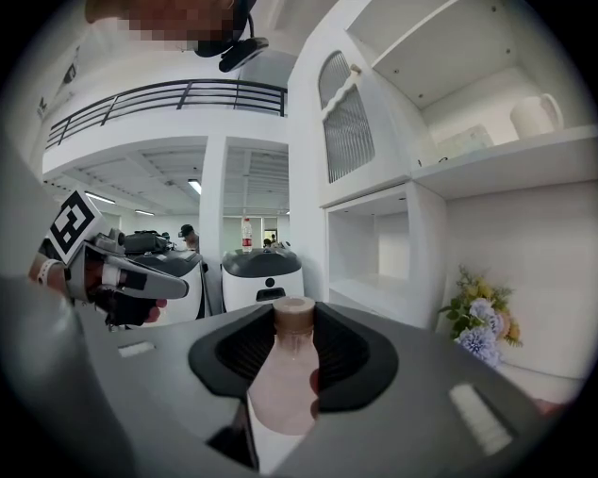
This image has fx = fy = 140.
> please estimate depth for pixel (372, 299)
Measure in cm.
30.5 centimetres.
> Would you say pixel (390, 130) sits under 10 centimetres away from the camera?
No
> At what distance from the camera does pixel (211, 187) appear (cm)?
Around 124.2 centimetres.
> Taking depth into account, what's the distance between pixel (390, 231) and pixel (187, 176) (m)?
About 3.296 metres apart.
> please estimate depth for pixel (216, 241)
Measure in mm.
Somewhere near 1268 millimetres.
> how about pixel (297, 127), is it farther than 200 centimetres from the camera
No
